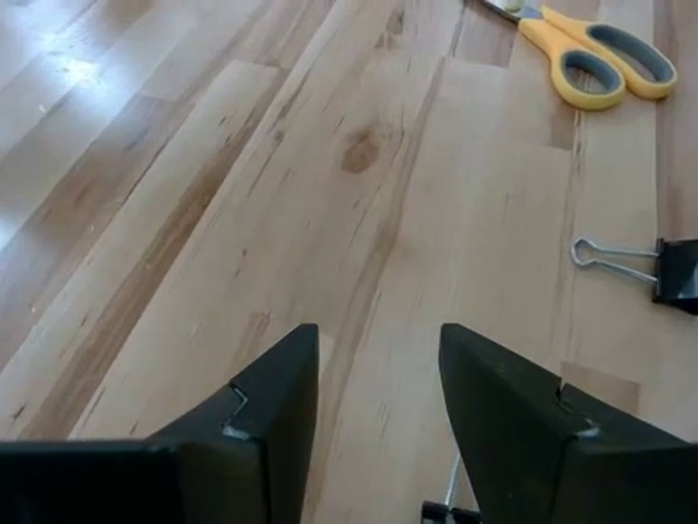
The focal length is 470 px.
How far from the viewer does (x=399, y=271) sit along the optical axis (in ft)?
0.77

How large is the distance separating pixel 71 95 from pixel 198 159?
11.0cm

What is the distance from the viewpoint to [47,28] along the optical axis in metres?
0.34

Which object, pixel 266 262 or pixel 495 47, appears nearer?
pixel 266 262

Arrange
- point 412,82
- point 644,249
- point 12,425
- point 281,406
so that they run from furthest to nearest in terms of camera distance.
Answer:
1. point 412,82
2. point 644,249
3. point 12,425
4. point 281,406

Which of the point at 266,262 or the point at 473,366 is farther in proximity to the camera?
the point at 266,262

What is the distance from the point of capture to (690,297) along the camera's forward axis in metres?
0.20

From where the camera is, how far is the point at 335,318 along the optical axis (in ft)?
0.72

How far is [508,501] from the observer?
7.5cm

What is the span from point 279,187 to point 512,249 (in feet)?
0.42

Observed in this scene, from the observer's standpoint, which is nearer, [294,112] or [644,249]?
[644,249]

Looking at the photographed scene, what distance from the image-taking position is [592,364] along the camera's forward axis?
207 mm

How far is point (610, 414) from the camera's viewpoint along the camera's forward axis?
0.07 meters

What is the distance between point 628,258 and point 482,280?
0.244 feet

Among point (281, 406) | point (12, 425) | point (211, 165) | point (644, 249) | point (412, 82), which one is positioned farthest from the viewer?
point (412, 82)

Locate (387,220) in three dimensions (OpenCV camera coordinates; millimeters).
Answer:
(20, -22, 249)

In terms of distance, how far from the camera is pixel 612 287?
226 mm

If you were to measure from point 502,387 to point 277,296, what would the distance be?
0.16m

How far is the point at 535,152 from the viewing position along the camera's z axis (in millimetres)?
268

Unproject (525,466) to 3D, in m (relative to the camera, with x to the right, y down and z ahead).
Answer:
(0.026, 0.030, 0.069)

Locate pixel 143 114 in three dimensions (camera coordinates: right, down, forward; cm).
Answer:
(-13.0, -9.3, 29.5)

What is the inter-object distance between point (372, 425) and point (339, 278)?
0.235 ft
